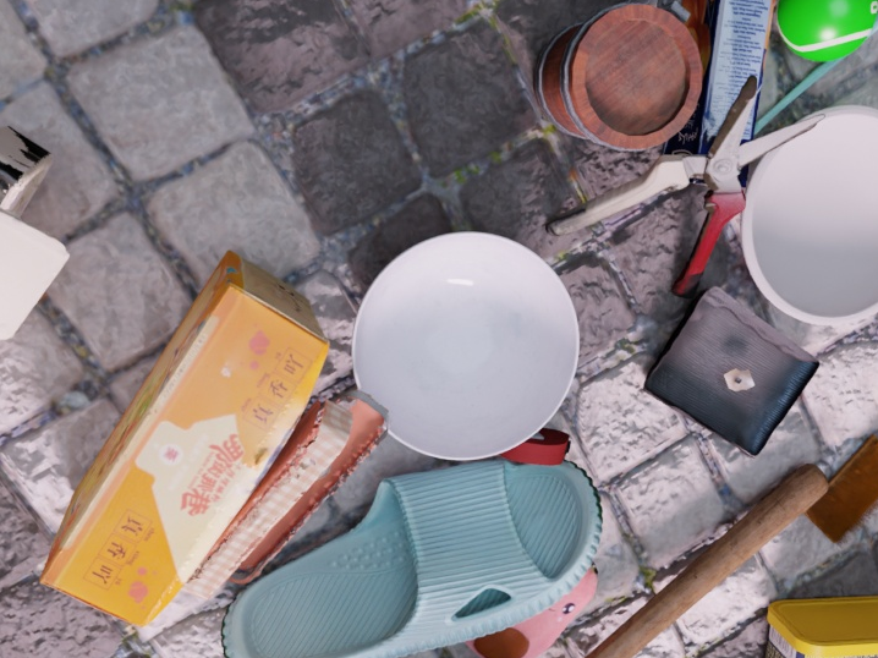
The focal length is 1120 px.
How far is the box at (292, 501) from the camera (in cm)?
70.6
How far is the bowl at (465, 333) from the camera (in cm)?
72.9
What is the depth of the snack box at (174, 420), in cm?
66.9
